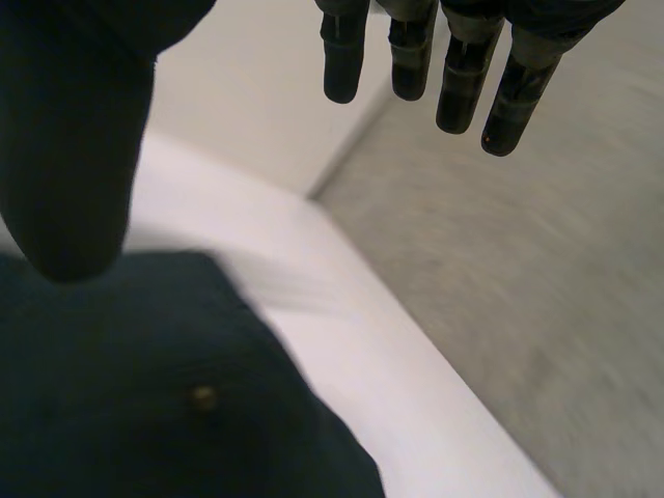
Input: How far apart are the spot at (492, 249) and the spot at (284, 135) in real space, point to point?
Output: The vector from the spot at (492, 249) to the spot at (284, 135) has a length of 0.464 m.
Input: As seen in the photo, which lies farther from the camera: the spot at (359, 115) or the spot at (492, 249)?
Output: Given the spot at (359, 115) and the spot at (492, 249), the farther one from the lens is the spot at (359, 115).
Input: Camera distance of the spot at (248, 125)?
Output: Measured from the camera, the spot at (248, 125) is 0.792 m away.
Input: Where along the depth axis is the spot at (284, 135), counting from the camera?
Output: The depth of the spot at (284, 135) is 0.846 m.
Input: Estimate the distance from the camera to the spot at (395, 431).
Output: Seen from the camera, the spot at (395, 431) lies at a depth of 0.440 m.
Input: Checking: how far is the spot at (163, 135) from my camera right now?
Output: In this image, the depth of the spot at (163, 135) is roughly 0.726 m.
Input: What's the z-distance of the spot at (305, 182) from the camera?
Output: The spot at (305, 182) is at a depth of 0.946 m.
